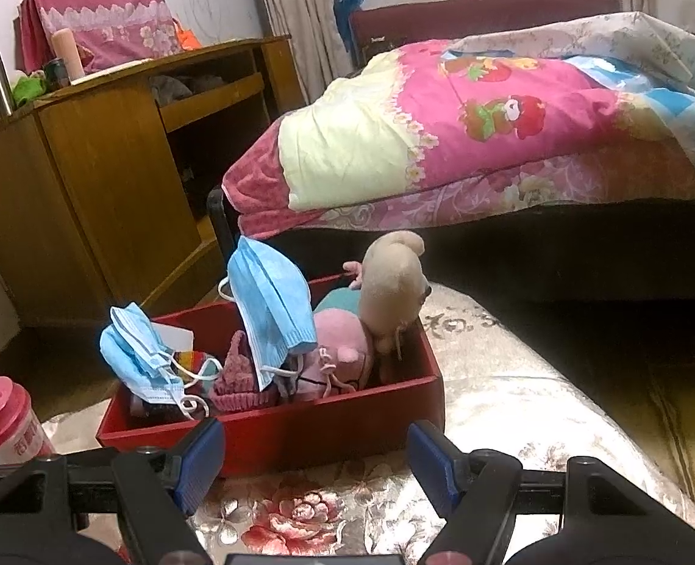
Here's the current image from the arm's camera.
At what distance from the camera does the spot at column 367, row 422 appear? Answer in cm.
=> approximately 32.5 cm
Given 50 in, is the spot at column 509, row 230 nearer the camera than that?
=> yes
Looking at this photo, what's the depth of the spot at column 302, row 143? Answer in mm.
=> approximately 584 mm
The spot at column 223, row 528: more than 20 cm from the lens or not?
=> yes
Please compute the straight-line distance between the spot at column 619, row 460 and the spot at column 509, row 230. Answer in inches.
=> approximately 13.6 in
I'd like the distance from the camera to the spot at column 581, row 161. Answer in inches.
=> approximately 19.7 in
